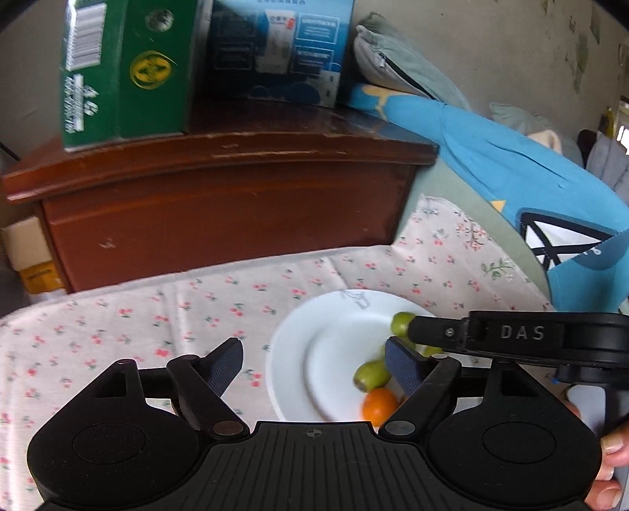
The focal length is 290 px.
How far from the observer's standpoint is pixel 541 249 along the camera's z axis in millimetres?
240

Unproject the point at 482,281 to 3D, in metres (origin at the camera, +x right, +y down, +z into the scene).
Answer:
(0.205, 0.012, 0.314)

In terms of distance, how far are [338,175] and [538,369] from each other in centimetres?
32.8

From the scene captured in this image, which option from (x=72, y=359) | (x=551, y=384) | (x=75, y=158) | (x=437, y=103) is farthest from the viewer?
(x=437, y=103)

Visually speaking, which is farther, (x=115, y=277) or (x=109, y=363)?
(x=115, y=277)

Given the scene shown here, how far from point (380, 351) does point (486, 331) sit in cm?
16.3

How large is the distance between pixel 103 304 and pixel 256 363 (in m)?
0.183

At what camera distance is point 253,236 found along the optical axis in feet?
1.056

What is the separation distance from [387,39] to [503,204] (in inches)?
11.43

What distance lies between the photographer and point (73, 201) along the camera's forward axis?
190mm

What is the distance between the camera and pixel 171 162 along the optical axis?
209 mm

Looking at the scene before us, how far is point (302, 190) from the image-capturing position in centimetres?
30.9

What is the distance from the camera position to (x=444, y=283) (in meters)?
0.369

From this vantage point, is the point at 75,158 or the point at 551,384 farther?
the point at 551,384

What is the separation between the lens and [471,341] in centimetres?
13.1

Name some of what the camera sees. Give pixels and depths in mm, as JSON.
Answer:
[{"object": "green milk carton box", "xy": [125, 71], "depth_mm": 146}, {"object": "green fruits", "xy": [371, 375], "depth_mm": 231}, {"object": "orange fruit", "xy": [379, 405], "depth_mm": 206}, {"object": "blue box", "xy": [278, 46], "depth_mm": 368}, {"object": "brown wooden cabinet", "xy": [219, 204], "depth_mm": 274}, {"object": "grey pillow", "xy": [397, 59], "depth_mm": 338}]

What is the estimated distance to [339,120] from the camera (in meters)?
0.341

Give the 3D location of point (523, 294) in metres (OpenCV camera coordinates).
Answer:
(0.233, 0.025, 0.266)
